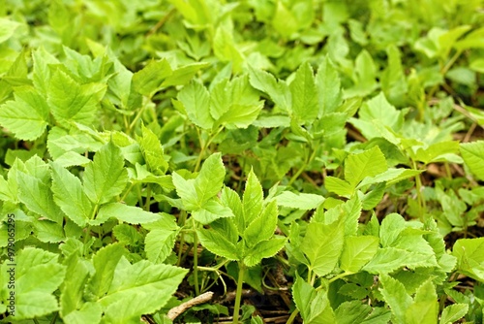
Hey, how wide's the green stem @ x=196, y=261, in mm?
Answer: 3 millimeters.
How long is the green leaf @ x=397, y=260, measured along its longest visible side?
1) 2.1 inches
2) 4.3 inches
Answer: 1) 2.1 inches
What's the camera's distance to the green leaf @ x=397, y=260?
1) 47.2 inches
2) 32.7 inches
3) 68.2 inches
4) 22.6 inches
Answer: 4) 22.6 inches
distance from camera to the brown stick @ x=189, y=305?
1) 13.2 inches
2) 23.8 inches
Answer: 2) 23.8 inches
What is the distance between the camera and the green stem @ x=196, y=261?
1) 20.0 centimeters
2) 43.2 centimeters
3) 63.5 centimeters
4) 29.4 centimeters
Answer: 3) 63.5 centimeters
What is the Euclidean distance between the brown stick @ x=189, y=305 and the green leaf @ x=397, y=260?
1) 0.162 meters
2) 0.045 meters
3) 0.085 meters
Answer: 1) 0.162 meters
